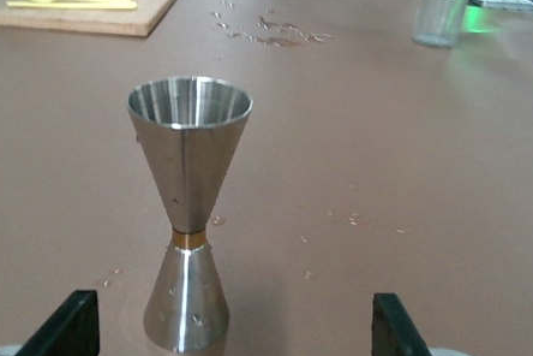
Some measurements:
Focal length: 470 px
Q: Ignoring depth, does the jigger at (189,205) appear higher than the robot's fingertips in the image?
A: Yes
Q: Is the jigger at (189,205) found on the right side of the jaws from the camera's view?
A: No
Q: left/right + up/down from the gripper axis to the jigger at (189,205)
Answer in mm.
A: 21 to the left / 28 up
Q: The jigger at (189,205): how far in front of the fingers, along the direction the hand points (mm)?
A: 24
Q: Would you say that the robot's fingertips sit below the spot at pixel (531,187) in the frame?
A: Yes
